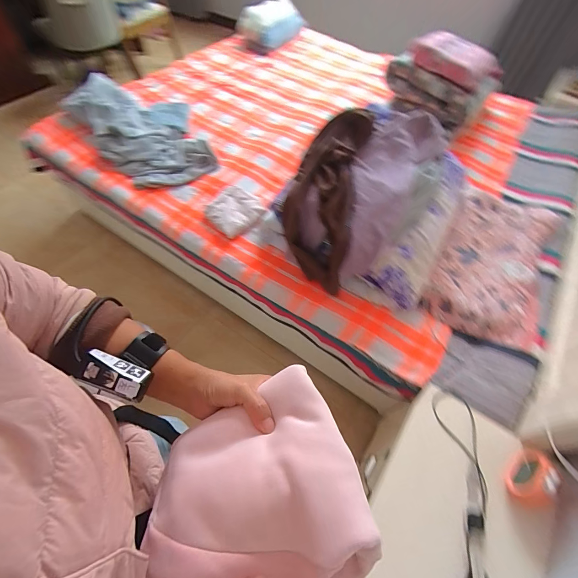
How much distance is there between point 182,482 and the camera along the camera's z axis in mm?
297

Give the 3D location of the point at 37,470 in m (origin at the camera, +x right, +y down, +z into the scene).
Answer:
(-0.133, 0.096, 0.161)

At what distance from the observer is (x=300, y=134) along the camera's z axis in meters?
1.53

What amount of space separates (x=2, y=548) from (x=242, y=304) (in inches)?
56.63

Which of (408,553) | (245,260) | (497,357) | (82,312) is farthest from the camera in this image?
(245,260)

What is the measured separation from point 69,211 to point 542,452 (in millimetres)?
2274

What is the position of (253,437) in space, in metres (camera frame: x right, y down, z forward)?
(-0.037, 0.152, 0.313)

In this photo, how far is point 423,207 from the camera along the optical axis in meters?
0.94

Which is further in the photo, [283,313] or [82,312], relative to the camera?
[283,313]

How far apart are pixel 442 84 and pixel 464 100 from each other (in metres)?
0.12

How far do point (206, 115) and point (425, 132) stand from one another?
1072mm

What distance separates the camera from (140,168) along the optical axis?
128.7cm

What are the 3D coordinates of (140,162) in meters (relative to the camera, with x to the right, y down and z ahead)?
(-0.623, -0.531, 1.285)

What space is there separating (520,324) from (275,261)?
775mm

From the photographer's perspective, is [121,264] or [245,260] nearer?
[245,260]

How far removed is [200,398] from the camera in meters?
0.34

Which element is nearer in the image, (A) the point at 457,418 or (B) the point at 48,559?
(B) the point at 48,559

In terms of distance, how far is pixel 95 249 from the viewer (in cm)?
172.4

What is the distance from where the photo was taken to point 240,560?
0.801ft

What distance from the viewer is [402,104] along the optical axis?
1445 mm

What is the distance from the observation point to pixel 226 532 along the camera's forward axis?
254mm

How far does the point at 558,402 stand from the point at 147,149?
1.58m

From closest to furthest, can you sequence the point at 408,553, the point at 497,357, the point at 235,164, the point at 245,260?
the point at 408,553 < the point at 497,357 < the point at 245,260 < the point at 235,164
